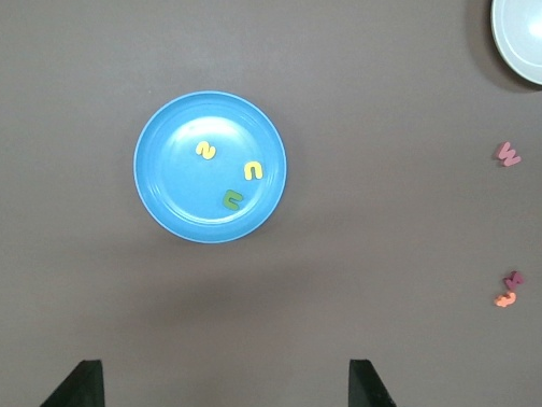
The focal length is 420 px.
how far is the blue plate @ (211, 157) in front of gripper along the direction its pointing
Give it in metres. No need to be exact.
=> 0.40 metres
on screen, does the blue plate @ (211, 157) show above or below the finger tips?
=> above
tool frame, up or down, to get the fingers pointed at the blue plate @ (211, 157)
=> up
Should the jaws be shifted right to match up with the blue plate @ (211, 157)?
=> nope
